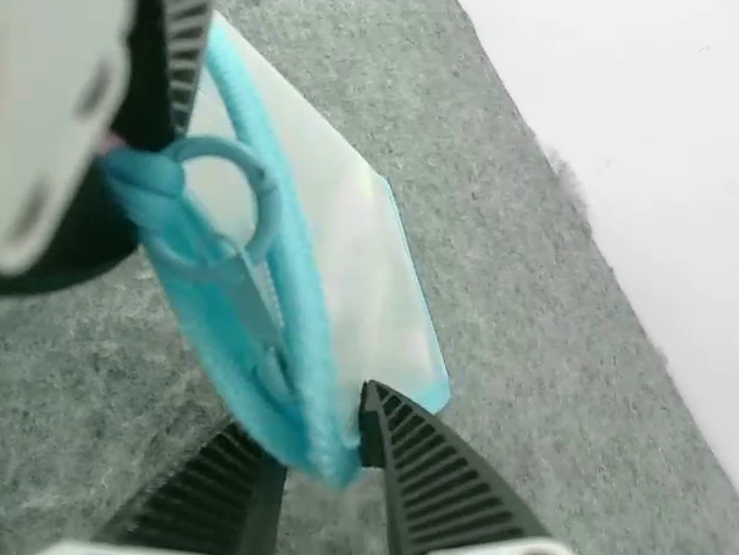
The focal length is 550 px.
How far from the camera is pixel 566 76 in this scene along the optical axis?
366 millimetres

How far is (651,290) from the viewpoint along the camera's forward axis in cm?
37.8

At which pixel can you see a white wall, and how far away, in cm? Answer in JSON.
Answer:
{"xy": [655, 128], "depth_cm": 34.3}

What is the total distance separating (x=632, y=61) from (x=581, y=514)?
0.878 feet

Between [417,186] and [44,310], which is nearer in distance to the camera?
[44,310]

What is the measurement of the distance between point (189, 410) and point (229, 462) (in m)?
0.129

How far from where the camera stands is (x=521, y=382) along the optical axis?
306 mm

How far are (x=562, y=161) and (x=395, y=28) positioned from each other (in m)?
0.145

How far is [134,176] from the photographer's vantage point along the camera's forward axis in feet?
0.276

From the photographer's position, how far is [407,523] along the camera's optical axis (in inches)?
3.25

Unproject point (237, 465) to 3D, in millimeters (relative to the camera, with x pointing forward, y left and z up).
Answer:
(97, 23, -33)

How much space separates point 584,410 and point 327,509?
0.173m

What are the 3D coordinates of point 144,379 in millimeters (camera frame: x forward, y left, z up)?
(211, 86, -39)

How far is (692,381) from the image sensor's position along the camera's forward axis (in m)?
0.379

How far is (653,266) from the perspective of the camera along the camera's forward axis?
373 mm

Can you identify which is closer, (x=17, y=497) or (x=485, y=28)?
(x=17, y=497)

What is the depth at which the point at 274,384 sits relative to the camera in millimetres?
102

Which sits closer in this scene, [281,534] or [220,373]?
[220,373]
